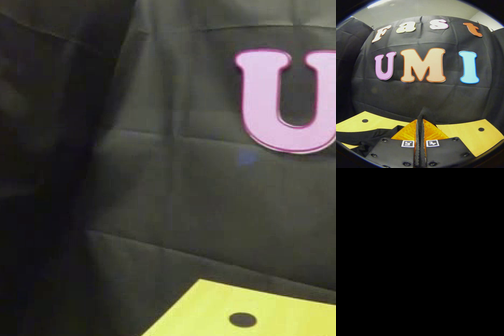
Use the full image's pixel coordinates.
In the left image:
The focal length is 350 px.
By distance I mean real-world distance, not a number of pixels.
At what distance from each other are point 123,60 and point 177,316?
2.764 ft

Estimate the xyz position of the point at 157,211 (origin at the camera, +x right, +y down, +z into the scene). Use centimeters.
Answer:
(-2.9, 14.0, 96.2)

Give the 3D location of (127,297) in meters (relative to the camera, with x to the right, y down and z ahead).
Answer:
(-0.129, 0.460, 0.996)

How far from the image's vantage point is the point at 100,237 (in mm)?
1002

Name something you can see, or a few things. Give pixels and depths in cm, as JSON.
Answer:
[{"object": "yellow wooden table", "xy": [194, 333], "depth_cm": 47.9}]

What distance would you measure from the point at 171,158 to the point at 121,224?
0.264 metres

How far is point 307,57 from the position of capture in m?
0.766

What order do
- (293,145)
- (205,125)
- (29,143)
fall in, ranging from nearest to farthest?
(29,143)
(293,145)
(205,125)

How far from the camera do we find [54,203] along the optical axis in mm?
799

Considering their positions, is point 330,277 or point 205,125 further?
point 205,125

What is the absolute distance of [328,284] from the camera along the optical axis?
725 mm

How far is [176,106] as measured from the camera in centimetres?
98.8

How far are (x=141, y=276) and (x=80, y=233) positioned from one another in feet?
0.776

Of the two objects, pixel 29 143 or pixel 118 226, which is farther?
pixel 118 226

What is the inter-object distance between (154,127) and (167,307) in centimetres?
60.8

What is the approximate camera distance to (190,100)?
965mm

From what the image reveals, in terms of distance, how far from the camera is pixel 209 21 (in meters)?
0.936

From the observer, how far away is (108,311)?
1.024 meters
